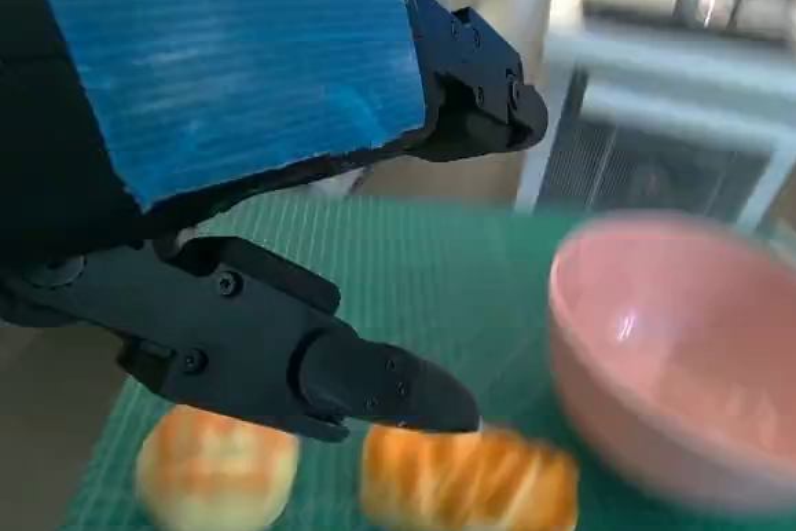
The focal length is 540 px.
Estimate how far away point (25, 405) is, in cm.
113.8
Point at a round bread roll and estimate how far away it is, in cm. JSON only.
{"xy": [215, 475], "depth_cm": 22.7}
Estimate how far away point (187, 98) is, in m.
0.054
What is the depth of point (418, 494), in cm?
24.9
